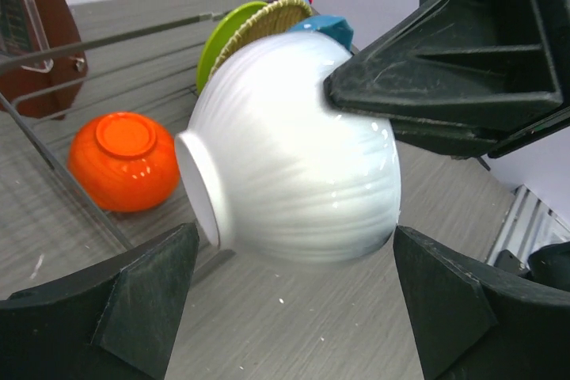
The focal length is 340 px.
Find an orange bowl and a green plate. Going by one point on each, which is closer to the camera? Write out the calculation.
Orange bowl: pixel (123, 161), depth ≈ 32.6 cm
Green plate: pixel (222, 43), depth ≈ 38.5 cm
Compare the depths: 32.6 < 38.5
Answer: orange bowl
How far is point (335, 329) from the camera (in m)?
0.393
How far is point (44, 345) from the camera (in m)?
0.060
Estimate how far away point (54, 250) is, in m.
0.327
